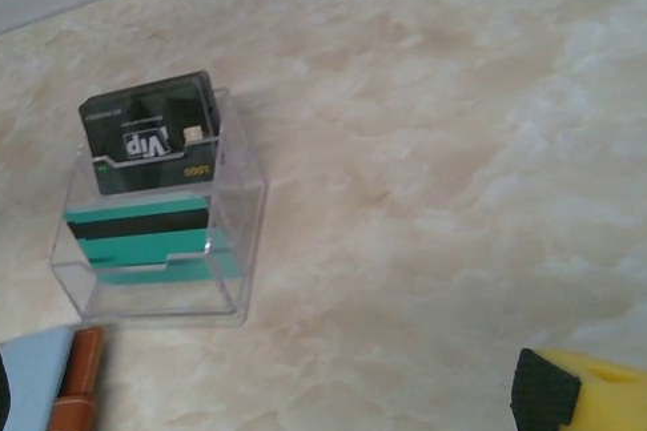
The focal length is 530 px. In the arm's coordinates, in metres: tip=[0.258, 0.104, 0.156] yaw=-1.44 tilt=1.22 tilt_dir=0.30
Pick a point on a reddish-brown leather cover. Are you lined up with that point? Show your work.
Reddish-brown leather cover: pixel (73, 413)
Going straight down, the gripper lands: below the image
Error right in the image: about -0.153 m
Error up in the image: about 0.049 m
Image right, in the arm's axes = (cos(yaw), sin(yaw)) = (cos(-1.44), sin(-1.44)) = (0.130, -0.991)
Image up, in the arm's axes = (-sin(yaw), cos(yaw)) = (0.991, 0.130)
Move = error right * image right + error up * image up = -0.153 * (0.130, -0.991) + 0.049 * (0.991, 0.130) = (0.029, 0.158) m
New position = tip + move = (0.258, 0.104) + (0.029, 0.158) = (0.287, 0.262) m
Length of the move = sqrt(0.029^2 + 0.158^2) = 0.161 m
Lined up (within 0.02 m)? 0.161 >= 0.02, so no
